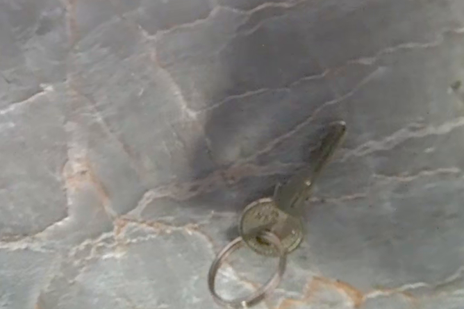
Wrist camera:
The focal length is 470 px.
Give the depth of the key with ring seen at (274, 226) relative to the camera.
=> Around 0.119m.
